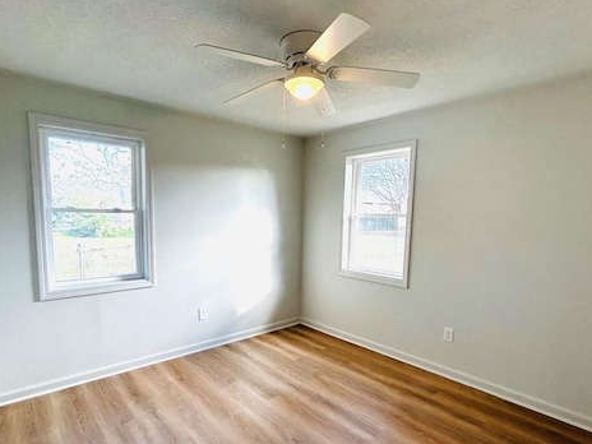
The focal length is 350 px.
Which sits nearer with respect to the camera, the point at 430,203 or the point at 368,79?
the point at 368,79

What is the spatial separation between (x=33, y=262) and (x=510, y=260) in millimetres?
3647

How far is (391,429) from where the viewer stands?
2277 mm

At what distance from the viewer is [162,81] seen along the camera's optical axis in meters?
2.60

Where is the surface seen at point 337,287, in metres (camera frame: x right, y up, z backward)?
(0.47, -0.78, -4.05)

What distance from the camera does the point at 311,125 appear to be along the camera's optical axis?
3.85 meters

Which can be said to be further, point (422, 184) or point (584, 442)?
point (422, 184)

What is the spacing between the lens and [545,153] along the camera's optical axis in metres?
2.61

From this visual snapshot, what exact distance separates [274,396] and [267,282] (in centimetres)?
163

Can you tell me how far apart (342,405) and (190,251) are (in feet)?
6.52

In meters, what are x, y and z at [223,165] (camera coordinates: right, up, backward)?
(-0.76, 0.58, -3.68)

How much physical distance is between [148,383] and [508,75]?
11.7ft

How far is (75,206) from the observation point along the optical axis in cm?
277

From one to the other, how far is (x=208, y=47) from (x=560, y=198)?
98.0 inches

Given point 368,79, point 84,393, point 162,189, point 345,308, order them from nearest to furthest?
point 368,79 → point 84,393 → point 162,189 → point 345,308

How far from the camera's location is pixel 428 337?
10.6ft

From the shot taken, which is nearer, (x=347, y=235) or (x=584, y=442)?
(x=584, y=442)

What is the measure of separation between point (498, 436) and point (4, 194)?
3.76m

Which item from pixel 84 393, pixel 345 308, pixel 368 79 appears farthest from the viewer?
pixel 345 308

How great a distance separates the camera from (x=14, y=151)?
2.45 m

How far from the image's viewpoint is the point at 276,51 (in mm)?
2132

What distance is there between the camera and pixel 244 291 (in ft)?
12.8

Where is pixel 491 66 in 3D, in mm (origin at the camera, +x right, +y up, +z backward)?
(1237, 971, -2378)
